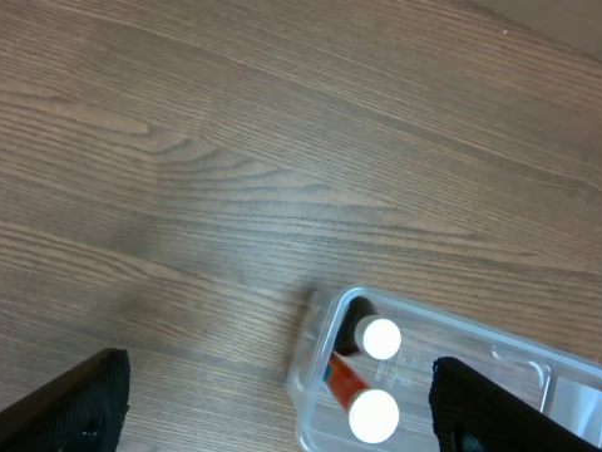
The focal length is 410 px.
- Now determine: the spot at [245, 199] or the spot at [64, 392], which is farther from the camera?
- The spot at [245, 199]
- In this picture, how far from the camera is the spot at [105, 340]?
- 35.7 centimetres
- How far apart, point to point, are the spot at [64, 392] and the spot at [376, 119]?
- 41.5 centimetres
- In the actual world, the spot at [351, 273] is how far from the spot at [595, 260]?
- 31.0 centimetres
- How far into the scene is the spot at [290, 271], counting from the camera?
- 40.4 centimetres
